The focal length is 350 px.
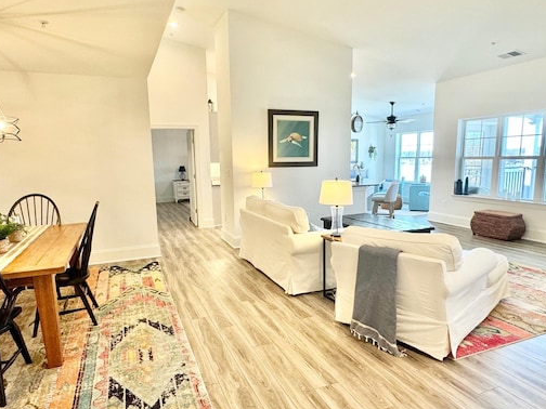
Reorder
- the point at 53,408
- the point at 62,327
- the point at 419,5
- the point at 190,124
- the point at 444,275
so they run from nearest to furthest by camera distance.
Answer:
the point at 53,408
the point at 444,275
the point at 62,327
the point at 419,5
the point at 190,124

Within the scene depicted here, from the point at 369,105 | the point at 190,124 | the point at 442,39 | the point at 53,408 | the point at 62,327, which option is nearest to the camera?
the point at 53,408

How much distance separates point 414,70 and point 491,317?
17.6ft

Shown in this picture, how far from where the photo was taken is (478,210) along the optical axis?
21.8 feet

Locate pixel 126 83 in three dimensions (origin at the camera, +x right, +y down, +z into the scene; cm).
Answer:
(-200, -164, 469)

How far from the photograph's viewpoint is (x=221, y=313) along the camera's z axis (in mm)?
3278

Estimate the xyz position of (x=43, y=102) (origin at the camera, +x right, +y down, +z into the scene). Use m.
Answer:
(-2.93, -1.30, 4.37)

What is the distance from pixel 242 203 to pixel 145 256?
167cm

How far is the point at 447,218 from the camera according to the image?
24.4 feet

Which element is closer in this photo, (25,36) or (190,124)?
(25,36)

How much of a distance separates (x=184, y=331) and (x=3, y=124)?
2.40m

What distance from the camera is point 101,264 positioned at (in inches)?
188

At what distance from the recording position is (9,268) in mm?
2251

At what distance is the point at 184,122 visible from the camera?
6771mm

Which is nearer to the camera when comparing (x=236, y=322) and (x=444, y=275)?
(x=444, y=275)

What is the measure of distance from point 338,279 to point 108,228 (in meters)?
3.47

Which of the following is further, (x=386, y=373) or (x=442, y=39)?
(x=442, y=39)

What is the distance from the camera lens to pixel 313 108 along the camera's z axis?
19.5 feet

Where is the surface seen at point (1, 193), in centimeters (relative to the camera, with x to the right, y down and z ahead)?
(-348, -14, 435)

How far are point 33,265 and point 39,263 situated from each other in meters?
0.05

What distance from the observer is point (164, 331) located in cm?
290

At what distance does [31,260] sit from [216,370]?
1.54 metres

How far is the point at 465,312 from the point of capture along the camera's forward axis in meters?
2.66
